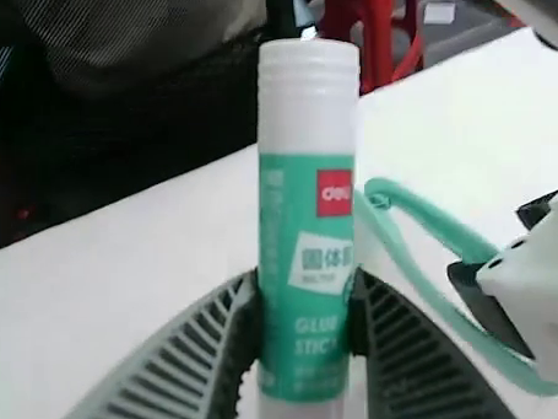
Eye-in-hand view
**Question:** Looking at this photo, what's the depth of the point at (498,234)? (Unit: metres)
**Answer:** 0.498 m

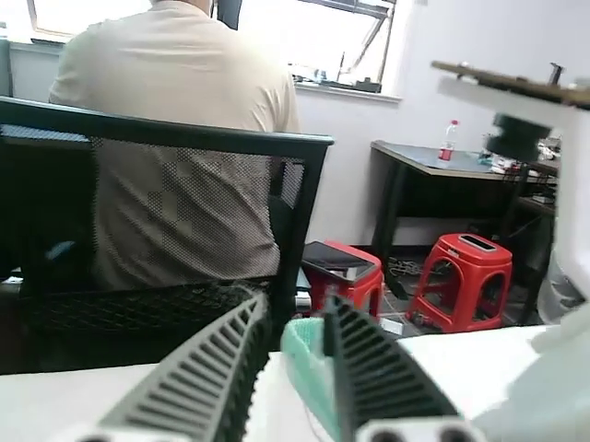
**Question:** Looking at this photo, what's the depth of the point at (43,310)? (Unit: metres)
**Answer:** 0.639 m

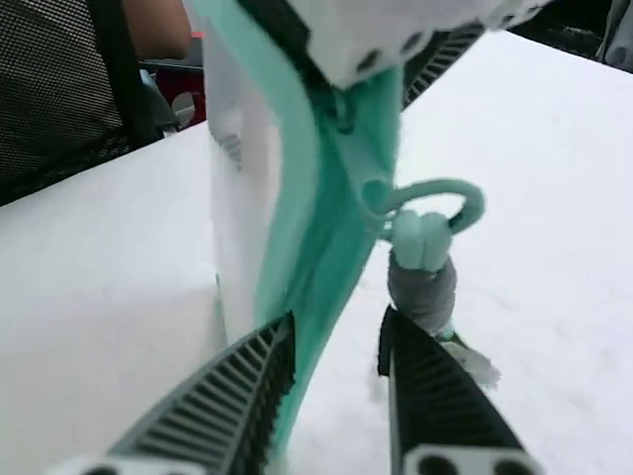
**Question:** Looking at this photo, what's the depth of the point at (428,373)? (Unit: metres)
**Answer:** 0.106 m

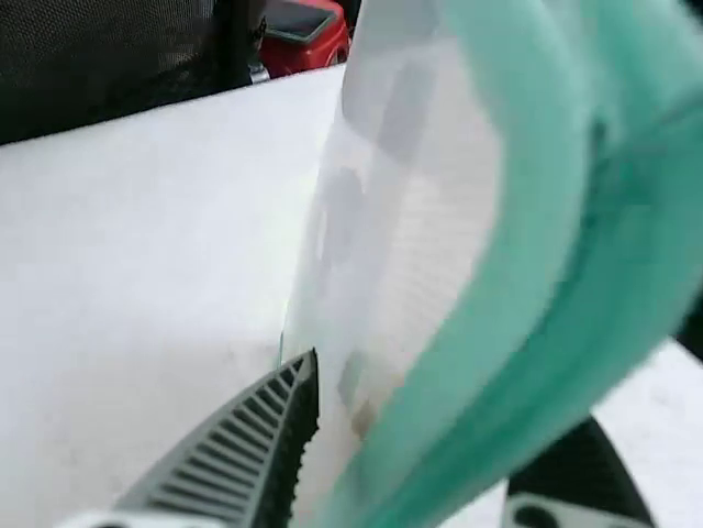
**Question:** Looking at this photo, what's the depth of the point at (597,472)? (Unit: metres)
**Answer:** 0.080 m

